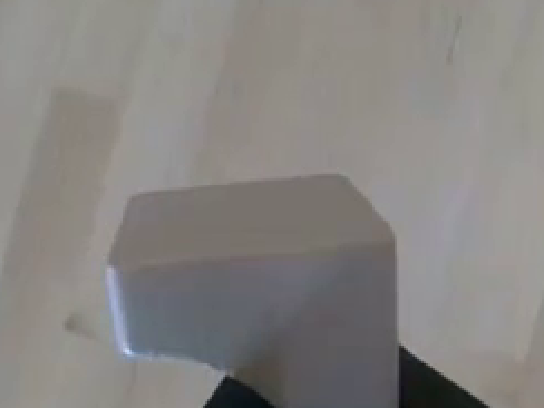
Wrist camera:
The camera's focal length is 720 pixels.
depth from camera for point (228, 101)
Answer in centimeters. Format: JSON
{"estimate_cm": 39.3}
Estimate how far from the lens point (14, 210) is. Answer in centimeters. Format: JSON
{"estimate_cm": 41.3}
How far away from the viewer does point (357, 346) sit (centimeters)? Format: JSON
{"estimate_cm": 8.1}
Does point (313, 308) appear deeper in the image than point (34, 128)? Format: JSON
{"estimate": false}
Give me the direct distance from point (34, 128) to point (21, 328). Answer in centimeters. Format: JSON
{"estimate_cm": 11.4}
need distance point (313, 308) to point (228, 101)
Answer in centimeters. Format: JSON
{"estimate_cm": 32.1}
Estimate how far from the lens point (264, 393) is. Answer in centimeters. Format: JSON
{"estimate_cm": 8.2}
